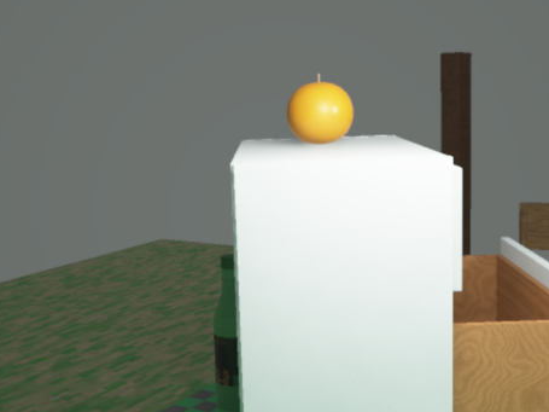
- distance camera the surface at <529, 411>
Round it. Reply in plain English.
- Its depth is about 32 inches.
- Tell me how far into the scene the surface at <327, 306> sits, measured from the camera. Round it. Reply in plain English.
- I'd say 31 inches.
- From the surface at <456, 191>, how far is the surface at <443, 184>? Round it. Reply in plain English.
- About 1 inch apart.
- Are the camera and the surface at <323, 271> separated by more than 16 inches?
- Yep
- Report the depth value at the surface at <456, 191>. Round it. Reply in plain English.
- 31 inches or so.
